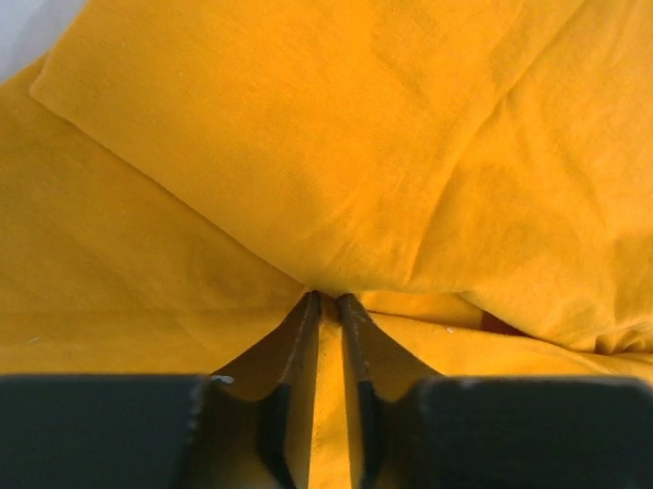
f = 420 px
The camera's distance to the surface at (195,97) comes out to 112 millimetres.
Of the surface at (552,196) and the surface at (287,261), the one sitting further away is the surface at (552,196).
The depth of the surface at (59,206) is 120 millimetres.
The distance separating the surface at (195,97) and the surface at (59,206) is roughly 50 millimetres.
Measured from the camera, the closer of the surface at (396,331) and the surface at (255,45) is the surface at (255,45).
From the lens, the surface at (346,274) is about 139 millimetres away.
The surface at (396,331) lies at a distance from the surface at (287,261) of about 53 millimetres.
